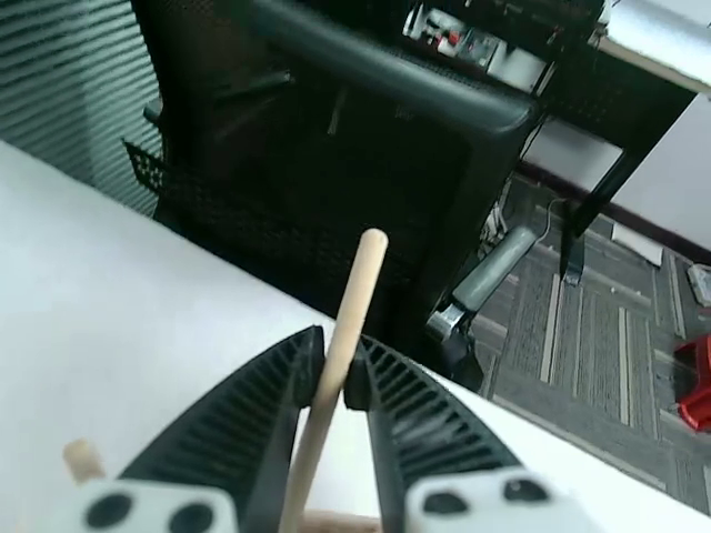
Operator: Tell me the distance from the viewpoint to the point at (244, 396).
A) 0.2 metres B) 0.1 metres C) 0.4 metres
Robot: B
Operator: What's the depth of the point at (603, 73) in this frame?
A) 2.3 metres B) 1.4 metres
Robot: B
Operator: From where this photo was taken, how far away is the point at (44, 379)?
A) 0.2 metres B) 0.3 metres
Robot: B
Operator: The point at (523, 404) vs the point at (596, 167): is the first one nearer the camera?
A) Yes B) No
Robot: A
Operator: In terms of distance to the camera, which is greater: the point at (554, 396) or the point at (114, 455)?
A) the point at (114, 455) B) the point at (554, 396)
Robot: B
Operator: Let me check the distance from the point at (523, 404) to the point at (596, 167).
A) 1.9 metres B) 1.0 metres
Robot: B
